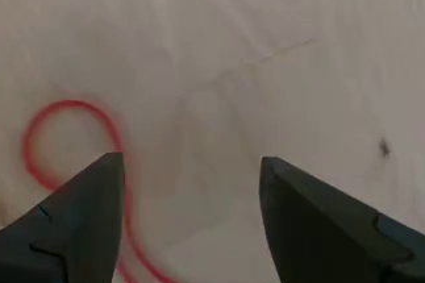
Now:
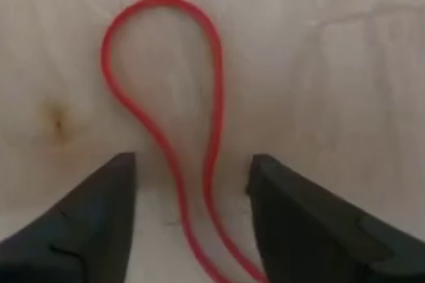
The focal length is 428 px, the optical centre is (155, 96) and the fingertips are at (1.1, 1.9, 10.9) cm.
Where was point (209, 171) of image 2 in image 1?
[128, 222]
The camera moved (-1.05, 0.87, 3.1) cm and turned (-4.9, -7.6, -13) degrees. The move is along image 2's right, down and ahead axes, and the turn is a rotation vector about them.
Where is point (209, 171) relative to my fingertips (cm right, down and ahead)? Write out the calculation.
Match in image 1: (128, 222)
Lens distortion: small
Without the rotation = (128, 222) rotated by (4.9, 7.6, 13) degrees = (161, 180)
Shift in x = 161 - 209 = -48 px
Pixels from centre = 161 - 155 = 6 px
Depth = (focal length * move right - pixels from centre * move ahead) / shift = (428 * (-1.05) - 6 * 3.1) / (-48) = (-449.4 - 18.6) / (-48) = -468 / (-48) = 9.8 cm
Right of the camera = (x - centre x) * depth / focal length = (209 - 155) * 9.8 / 428 = 1.2 cm
Down from the camera = (y - centre y) * depth / focal length = (171 - 96) * 9.8 / 428 = 1.7 cm
From the fingertips = (right, down, depth) - fingertips = (1.2, 1.7, 9.8) - (1.1, 1.9, 10.9) = (0.1, -0.2, -1.1) cm
Between the fingers? yes
